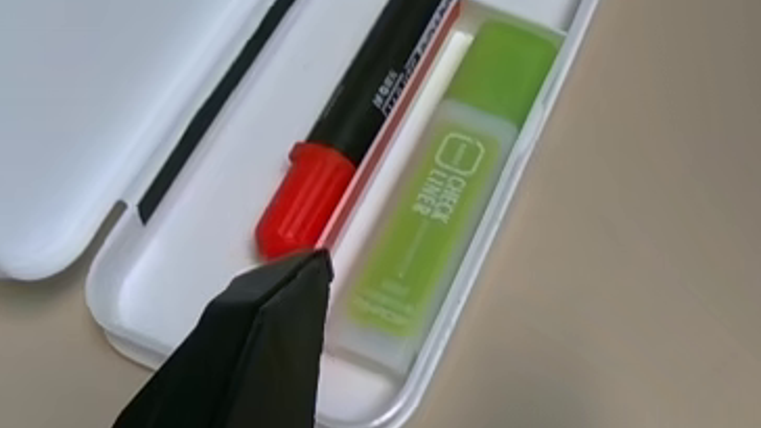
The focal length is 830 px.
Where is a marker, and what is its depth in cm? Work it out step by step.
Location: (323, 161)
Endpoints: (341, 80), (392, 109)
Size in the image = √((392 − 341)² + (109 − 80)²) = 59 px
Actual size ≈ 1.7 cm
Distance from the camera = focal length × actual size / size in the image = 830 × 1.7 / 59 = 23.9 cm
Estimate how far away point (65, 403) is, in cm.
19.6
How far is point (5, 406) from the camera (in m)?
0.193
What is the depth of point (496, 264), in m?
0.232
